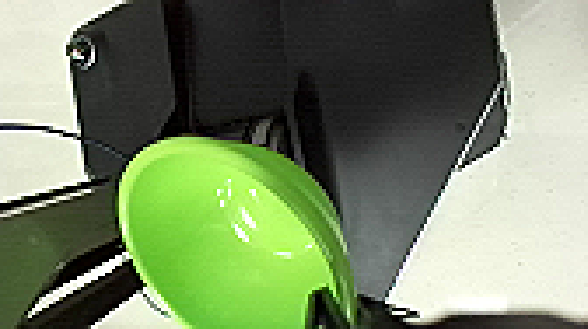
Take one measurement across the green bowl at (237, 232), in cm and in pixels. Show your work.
Physical size ≈ 11.1 cm
Endpoints: (124, 232), (341, 232)
Size in the image = 341 - 124 = 217 px
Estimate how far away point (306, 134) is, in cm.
39.2
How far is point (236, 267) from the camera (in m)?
0.18
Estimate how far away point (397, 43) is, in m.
0.37
